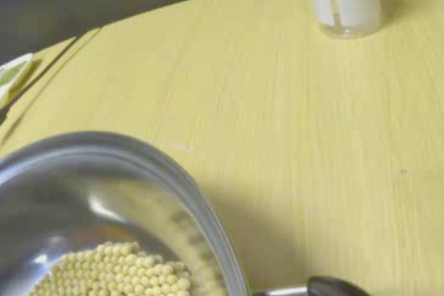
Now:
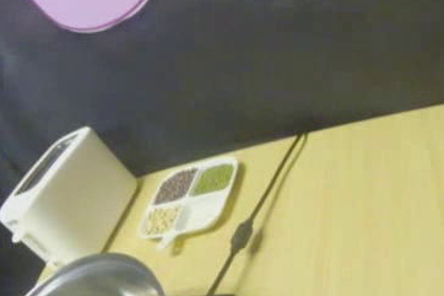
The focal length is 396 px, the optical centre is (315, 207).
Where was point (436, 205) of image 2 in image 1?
[163, 85]
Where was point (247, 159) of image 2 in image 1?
[44, 55]
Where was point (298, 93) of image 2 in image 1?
out of view
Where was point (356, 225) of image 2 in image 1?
[89, 109]
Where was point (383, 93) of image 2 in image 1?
out of view
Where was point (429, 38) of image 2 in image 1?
out of view
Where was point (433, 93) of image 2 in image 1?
out of view
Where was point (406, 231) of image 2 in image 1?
[124, 111]
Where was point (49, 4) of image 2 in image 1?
out of view
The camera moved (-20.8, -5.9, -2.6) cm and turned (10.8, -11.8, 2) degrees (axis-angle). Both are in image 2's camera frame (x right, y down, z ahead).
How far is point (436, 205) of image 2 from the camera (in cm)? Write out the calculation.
Same point in image 1: (163, 85)
Lens distortion: too large to triangulate
Depth by eye ≈ 42.1 cm
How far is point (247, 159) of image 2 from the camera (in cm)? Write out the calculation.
Same point in image 1: (44, 55)
Lens distortion: too large to triangulate
Depth by eye ≈ 62.4 cm
